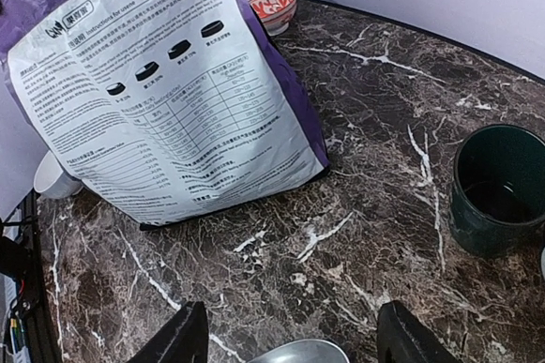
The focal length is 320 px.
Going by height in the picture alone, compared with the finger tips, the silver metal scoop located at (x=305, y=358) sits lower.
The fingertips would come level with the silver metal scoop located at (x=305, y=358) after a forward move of 2.1 in.
